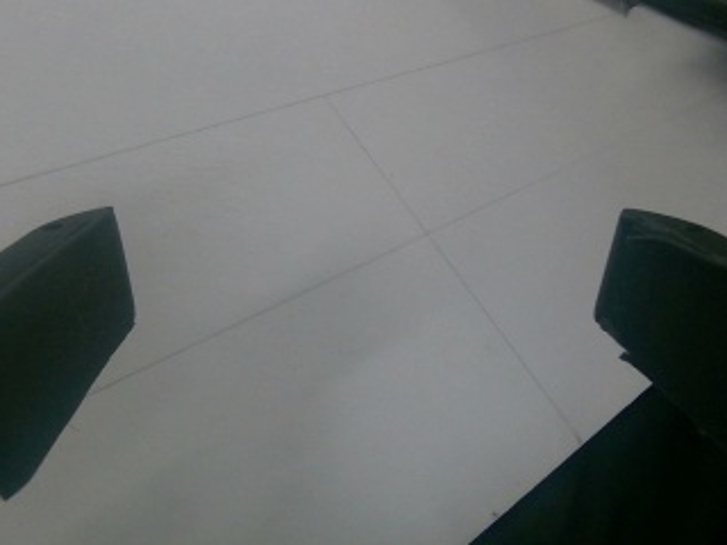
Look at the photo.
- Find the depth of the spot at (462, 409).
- 19.4 cm
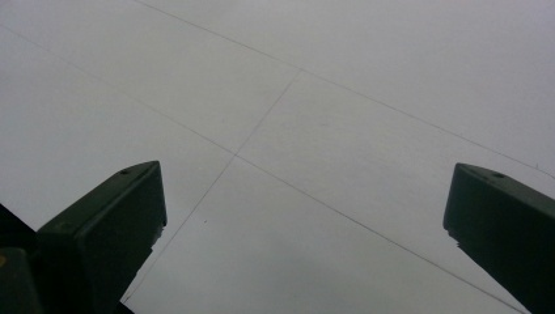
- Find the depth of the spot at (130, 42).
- 25.6 cm
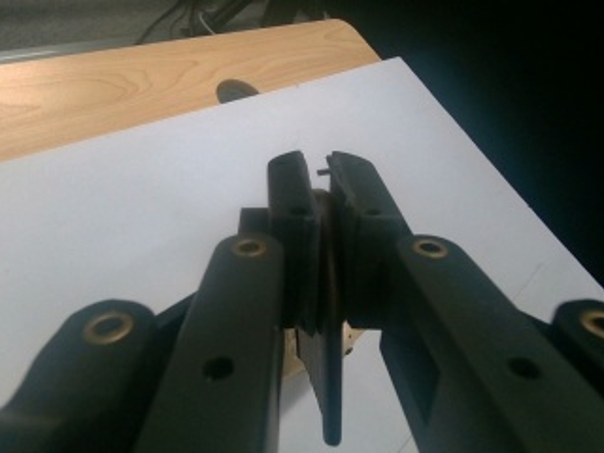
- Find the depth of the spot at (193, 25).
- 136.6 cm
